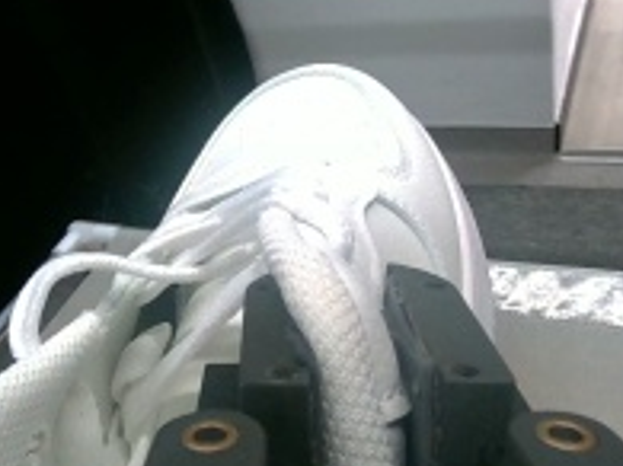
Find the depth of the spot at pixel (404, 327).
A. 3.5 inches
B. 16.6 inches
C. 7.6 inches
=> A
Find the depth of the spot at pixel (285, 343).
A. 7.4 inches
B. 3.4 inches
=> B
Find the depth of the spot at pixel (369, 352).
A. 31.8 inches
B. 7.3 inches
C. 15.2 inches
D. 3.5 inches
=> D
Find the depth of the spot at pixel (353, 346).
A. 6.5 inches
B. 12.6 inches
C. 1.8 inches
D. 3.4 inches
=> D
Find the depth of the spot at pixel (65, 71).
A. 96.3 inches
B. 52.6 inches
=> B
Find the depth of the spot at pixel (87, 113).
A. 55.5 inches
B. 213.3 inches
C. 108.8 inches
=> A
